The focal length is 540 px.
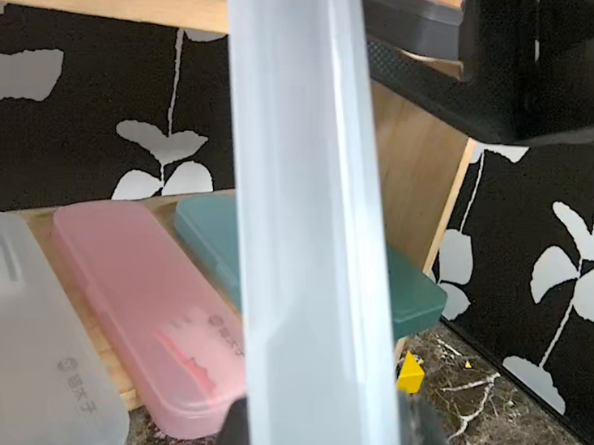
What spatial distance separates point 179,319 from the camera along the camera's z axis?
0.37 meters

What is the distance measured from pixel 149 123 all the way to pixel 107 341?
1.130 feet

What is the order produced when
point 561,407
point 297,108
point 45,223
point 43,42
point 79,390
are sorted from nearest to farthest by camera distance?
1. point 297,108
2. point 79,390
3. point 45,223
4. point 43,42
5. point 561,407

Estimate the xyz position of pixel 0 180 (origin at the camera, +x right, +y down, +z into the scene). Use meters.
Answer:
(-0.298, -0.045, 0.584)

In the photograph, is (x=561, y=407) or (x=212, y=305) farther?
(x=561, y=407)

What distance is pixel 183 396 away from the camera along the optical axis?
12.78 inches

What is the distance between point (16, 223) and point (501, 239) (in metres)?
0.71

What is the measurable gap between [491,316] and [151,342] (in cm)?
70.9

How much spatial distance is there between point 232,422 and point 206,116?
2.061 ft

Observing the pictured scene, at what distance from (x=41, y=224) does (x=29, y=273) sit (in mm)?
87

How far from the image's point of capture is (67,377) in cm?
31.2

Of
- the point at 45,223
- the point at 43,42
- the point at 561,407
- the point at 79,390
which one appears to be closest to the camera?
the point at 79,390

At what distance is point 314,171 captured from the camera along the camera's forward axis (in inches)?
2.91

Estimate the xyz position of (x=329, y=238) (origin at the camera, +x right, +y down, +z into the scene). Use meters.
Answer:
(0.005, 0.001, 0.074)

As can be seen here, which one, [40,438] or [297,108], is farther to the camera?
[40,438]

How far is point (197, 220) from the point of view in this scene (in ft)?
1.57

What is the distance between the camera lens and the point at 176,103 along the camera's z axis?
2.158ft

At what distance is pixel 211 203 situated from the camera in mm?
508

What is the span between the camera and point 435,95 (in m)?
0.15

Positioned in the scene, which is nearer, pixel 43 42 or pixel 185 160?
pixel 43 42

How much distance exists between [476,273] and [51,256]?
2.321ft

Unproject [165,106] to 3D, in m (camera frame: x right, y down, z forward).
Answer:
(-0.155, -0.133, 0.653)

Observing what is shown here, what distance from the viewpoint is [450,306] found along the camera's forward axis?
38.63 inches
